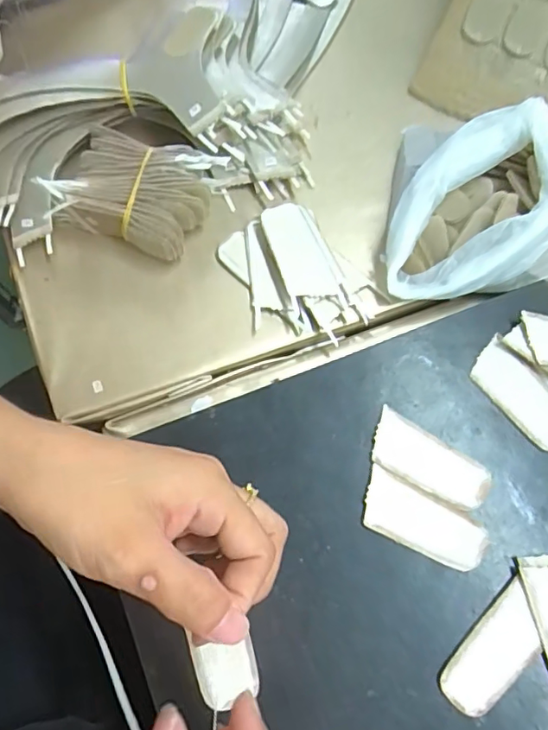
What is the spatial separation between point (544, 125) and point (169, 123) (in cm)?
24.6

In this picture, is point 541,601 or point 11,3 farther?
point 11,3

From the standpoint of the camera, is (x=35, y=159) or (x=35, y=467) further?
(x=35, y=159)

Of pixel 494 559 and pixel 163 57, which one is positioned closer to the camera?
pixel 494 559

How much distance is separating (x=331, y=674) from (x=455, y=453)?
0.136 metres

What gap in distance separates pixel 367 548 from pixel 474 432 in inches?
3.62

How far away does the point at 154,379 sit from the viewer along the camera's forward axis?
1.129ft

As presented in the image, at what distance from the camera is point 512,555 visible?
288 mm

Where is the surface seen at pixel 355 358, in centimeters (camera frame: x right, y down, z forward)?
(4.9, -0.4, 32.9)

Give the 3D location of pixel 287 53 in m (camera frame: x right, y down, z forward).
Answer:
(0.010, -0.233, 0.426)

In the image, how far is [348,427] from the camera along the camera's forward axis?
31.3 centimetres

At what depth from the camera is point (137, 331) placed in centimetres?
35.9

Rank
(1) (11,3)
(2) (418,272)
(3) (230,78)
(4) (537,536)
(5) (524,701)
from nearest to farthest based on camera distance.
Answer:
1. (5) (524,701)
2. (4) (537,536)
3. (2) (418,272)
4. (3) (230,78)
5. (1) (11,3)

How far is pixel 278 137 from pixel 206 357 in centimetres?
15.9

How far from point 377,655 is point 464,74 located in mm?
389

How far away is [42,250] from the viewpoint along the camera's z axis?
37.3 cm

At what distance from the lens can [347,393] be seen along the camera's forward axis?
0.321 m

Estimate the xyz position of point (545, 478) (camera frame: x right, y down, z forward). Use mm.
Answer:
(154, 64, 300)

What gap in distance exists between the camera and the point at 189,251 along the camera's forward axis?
37.5cm

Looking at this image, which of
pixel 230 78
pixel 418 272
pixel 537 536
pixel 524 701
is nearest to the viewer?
pixel 524 701

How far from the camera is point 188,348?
1.149 ft

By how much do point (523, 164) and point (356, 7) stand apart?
19.8 cm

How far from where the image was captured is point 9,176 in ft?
1.210
